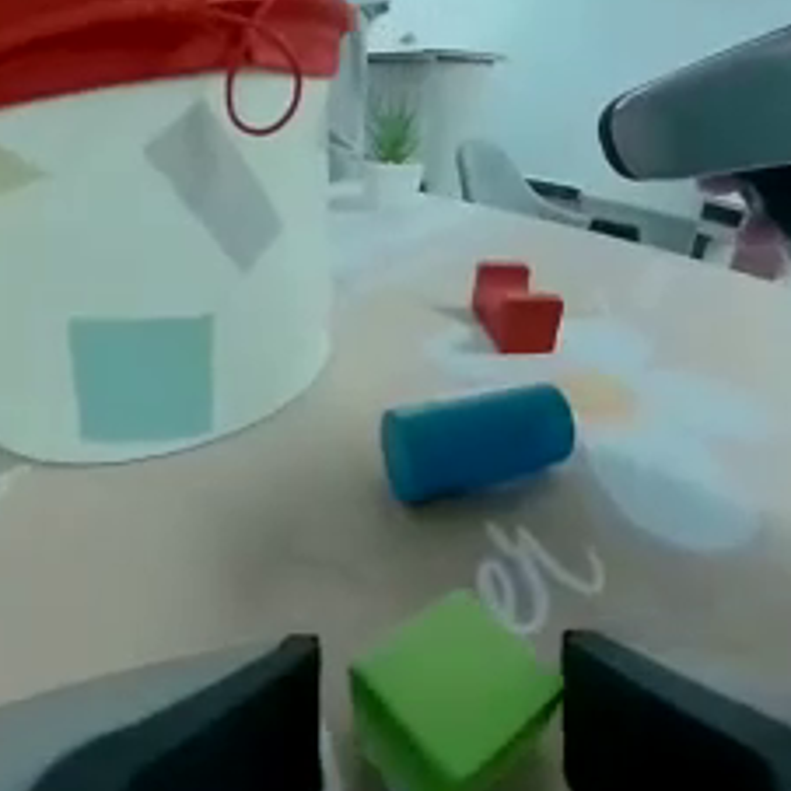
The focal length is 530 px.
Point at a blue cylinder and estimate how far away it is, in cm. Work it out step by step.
Location: (474, 442)
Opposite edges: (387, 460), (572, 423)
Size in the image = √((572 − 387)² + (460 − 423)²) = 189 px
Physical size ≈ 6.4 cm
Distance from the camera = focal length × physical size / size in the image = 530 × 6.4 / 189 = 17.9 cm
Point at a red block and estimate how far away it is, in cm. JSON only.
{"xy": [519, 316], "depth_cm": 26.1}
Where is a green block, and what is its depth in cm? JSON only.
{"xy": [449, 698], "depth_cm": 8.7}
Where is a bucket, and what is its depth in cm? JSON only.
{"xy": [110, 33], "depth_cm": 10.9}
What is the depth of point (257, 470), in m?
0.180
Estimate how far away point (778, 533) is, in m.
0.167
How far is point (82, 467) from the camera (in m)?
0.170
